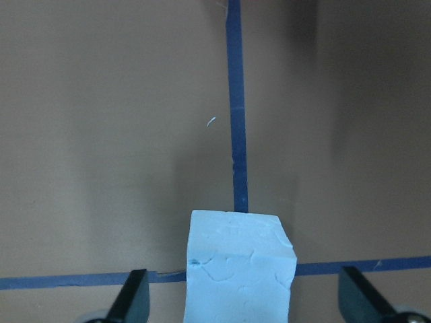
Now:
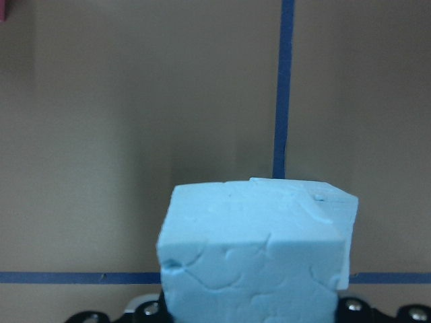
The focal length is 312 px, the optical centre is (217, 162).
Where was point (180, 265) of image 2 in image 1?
moved
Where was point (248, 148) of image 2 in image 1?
out of view
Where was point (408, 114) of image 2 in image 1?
out of view
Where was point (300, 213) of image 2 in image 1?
moved
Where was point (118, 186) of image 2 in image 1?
[403, 165]
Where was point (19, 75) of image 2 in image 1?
[299, 41]
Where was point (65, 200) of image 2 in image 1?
[342, 185]
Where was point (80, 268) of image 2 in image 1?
[352, 258]
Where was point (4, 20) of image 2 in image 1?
out of view
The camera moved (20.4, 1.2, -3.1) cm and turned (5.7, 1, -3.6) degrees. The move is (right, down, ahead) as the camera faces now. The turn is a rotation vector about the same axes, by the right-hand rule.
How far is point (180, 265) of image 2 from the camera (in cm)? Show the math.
Same point in image 1: it moved, so can't triangulate
Depth by eye ≈ 10.6 cm
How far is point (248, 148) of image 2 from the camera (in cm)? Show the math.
Same point in image 1: out of view, so can't triangulate
Depth by eye ≈ 24.6 cm
